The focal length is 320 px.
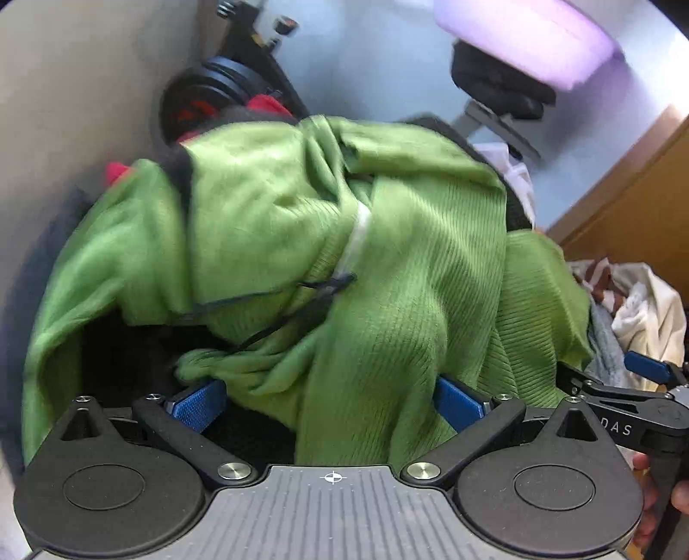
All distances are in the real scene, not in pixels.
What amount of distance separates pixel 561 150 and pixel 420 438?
697mm

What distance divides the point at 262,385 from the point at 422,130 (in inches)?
7.33

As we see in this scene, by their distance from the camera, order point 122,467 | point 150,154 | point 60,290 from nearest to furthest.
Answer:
point 122,467 < point 60,290 < point 150,154

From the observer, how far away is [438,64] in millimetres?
667

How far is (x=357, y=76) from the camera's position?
81.1 cm

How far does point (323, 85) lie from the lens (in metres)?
0.882

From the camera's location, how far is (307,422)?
0.477 ft

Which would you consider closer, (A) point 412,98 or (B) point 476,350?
(B) point 476,350

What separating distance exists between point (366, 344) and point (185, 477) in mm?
88

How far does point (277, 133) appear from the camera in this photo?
0.156m

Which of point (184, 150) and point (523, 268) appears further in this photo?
point (523, 268)

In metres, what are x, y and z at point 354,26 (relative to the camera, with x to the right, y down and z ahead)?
(0.076, -0.800, 0.684)

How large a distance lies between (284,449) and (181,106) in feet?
3.130

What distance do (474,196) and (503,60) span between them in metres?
0.467

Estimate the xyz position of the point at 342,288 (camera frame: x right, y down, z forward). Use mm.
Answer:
(6, -5, 130)

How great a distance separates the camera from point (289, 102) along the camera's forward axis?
0.676 meters

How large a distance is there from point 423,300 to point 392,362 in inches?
1.13

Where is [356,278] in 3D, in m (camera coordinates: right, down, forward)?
(0.012, -0.009, 0.130)

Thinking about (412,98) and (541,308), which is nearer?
(541,308)

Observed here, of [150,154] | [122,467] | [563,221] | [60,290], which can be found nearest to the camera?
[122,467]

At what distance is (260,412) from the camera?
0.143 m

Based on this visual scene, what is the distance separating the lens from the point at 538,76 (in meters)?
0.366

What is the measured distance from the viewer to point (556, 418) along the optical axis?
72mm
